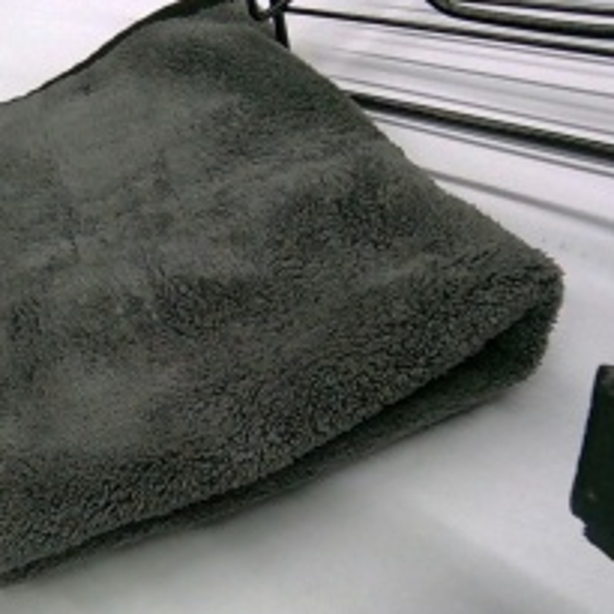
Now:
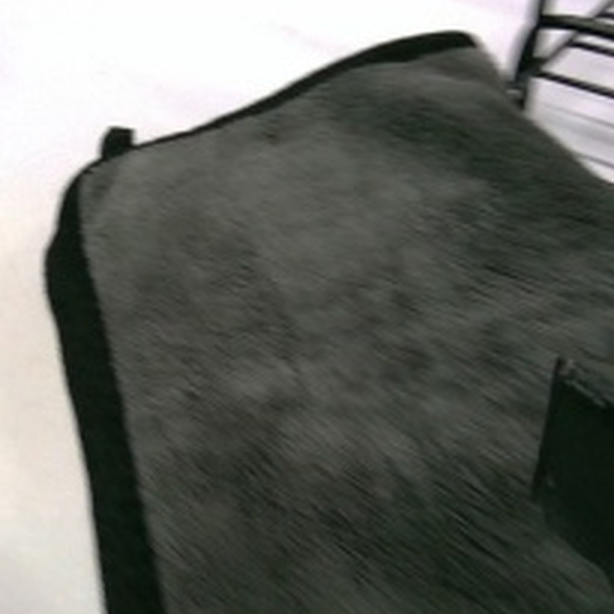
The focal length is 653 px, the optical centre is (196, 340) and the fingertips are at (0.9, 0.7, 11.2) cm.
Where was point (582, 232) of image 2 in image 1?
[304, 117]
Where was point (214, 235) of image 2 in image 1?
[25, 161]
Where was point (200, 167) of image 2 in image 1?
[25, 117]
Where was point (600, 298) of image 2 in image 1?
[307, 158]
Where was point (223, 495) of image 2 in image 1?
out of view
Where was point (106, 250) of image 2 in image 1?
out of view
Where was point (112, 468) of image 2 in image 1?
out of view
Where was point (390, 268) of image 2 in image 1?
[156, 163]
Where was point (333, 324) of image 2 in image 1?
[107, 208]
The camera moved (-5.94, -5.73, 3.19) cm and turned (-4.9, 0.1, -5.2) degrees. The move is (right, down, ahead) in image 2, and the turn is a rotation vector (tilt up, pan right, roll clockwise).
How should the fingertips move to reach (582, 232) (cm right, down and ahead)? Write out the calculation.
In image 1: (304, 117)
Lens distortion: small
Corrected for the turn = (304, 117) rotated by (4.9, -0.1, 5.2) degrees = (329, 64)
Shift in x = 329 − 582 = -253 px
Pixels from centre = 329 − 196 = 133 px
Depth = (focal length × move right − pixels from centre × move ahead) ÷ shift = (653 × (-5.94) − 133 × 3.19) ÷ (-253) = (-3878.82 − 424.27) ÷ (-253) = -4303.09 ÷ (-253) = 17.0 cm
Right of the camera = (x − centre x) × depth ÷ focal length = (582 − 196) × 17.0 ÷ 653 = 10.0 cm
Down from the camera = (y − centre y) × depth ÷ focal length = (232 − 340) × 17.0 ÷ 653 = -2.8 cm
Offset = (right, down, depth) − fingertips = (10.0, -2.8, 17.0) − (0.9, 0.7, 11.2) = (9.1, -3.5, 5.8) cm
Is that point where the fingertips would close? no
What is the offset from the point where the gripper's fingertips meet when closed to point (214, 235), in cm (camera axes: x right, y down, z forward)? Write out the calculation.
In image 1: (25, 161)
Lens distortion: small
Corrected for the turn = (25, 161) rotated by (4.9, -0.1, 5.2) degrees = (39, 84)
Shift in x = 39 − 214 = -175 px
Pixels from centre = 39 − 196 = -157 px
Depth = (focal length × move right − pixels from centre × move ahead) ÷ shift = (653 × (-5.94) − (-157) × 3.19) ÷ (-175) = (-3878.82 − (-500.83)) ÷ (-175) = -3377.99 ÷ (-175) = 19.3 cm
Right of the camera = (x − centre x) × depth ÷ focal length = (214 − 196) × 19.3 ÷ 653 = 0.5 cm
Down from the camera = (y − centre y) × depth ÷ focal length = (235 − 340) × 19.3 ÷ 653 = -3.1 cm
Offset = (right, down, depth) − fingertips = (0.5, -3.1, 19.3) − (0.9, 0.7, 11.2) = (-0.4, -3.8, 8.1) cm
Is that point where the fingertips would close? no
